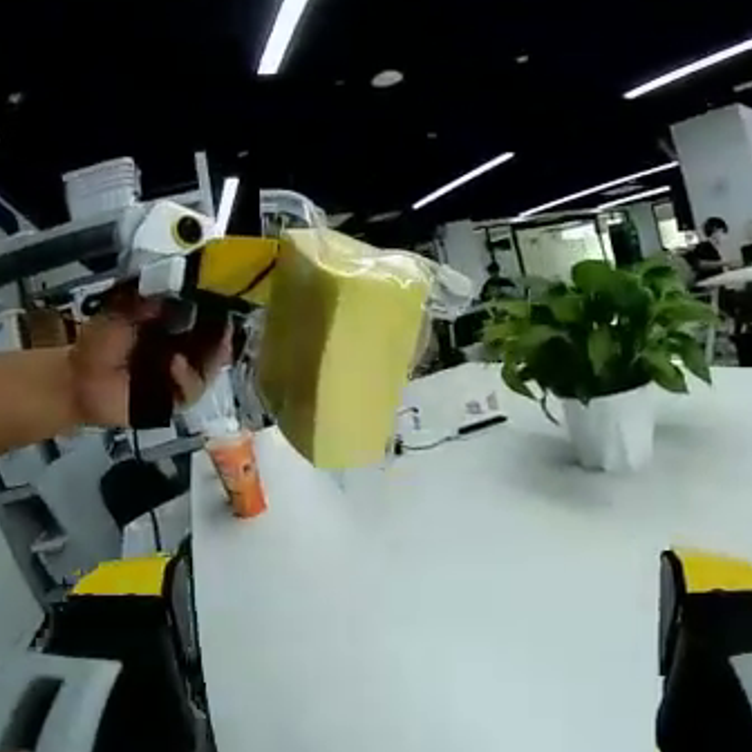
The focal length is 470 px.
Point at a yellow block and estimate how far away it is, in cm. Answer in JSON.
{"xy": [348, 298], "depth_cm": 15.8}
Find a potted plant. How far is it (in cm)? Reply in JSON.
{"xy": [596, 336], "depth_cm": 58.6}
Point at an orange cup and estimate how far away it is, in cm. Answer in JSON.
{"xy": [233, 455], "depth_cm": 80.9}
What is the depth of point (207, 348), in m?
0.269
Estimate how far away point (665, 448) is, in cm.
68.9
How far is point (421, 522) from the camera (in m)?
0.682
